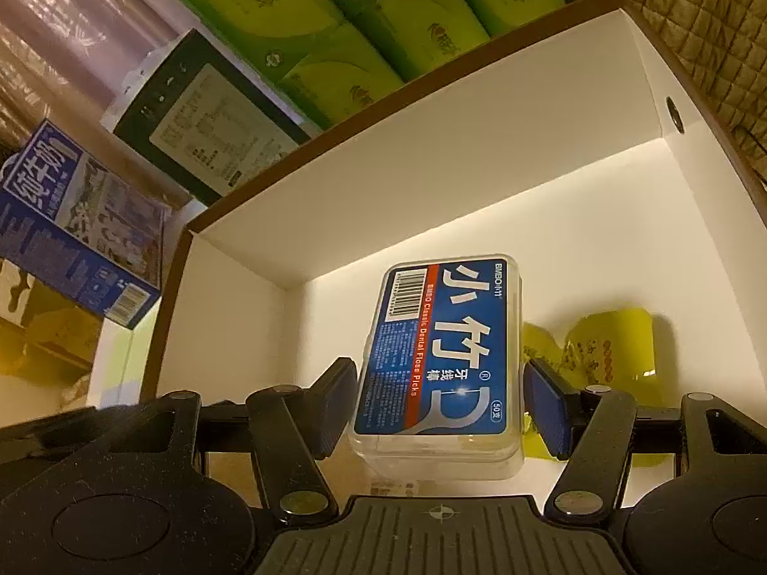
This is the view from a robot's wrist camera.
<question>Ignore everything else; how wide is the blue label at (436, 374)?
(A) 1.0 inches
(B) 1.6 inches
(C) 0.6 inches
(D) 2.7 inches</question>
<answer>(B)</answer>
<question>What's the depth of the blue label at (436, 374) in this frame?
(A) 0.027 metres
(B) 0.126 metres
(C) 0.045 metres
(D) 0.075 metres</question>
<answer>(B)</answer>
